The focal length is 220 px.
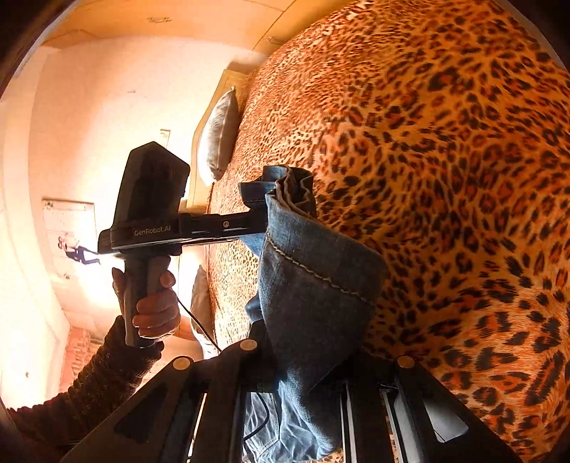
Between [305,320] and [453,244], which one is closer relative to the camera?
[305,320]

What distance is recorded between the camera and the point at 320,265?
0.240 feet

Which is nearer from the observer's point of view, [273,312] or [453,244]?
[273,312]

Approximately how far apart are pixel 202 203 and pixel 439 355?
1887mm

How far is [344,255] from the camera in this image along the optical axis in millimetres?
69

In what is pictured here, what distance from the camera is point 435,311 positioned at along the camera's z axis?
120mm

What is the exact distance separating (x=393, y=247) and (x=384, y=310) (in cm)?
5.1

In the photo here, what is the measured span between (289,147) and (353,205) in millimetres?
212

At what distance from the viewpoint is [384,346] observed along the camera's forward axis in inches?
5.95

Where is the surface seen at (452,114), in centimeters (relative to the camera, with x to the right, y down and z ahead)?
(11.9, -9.6, 10.6)

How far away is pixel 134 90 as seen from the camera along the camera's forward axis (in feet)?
3.337

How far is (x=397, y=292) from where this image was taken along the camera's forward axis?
0.151 metres

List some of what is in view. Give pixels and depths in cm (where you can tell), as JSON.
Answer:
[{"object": "cable", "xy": [207, 336]}, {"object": "bedspread", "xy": [445, 178], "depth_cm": 11.9}]

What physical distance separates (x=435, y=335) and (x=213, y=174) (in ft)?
3.202

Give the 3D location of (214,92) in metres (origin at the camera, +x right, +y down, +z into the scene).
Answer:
(-0.542, -1.088, 1.226)

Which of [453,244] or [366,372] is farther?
[453,244]

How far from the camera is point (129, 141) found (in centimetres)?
124.4

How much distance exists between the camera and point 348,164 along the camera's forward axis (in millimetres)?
217
